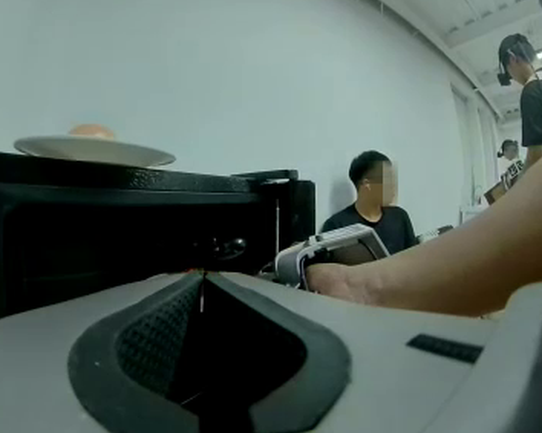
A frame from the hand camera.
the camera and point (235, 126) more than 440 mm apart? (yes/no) Yes.
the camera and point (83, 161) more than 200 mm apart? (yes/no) No.
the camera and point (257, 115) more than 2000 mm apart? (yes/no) No.
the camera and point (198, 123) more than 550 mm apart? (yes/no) Yes.
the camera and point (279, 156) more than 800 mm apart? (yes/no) Yes.
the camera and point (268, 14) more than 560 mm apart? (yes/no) Yes.
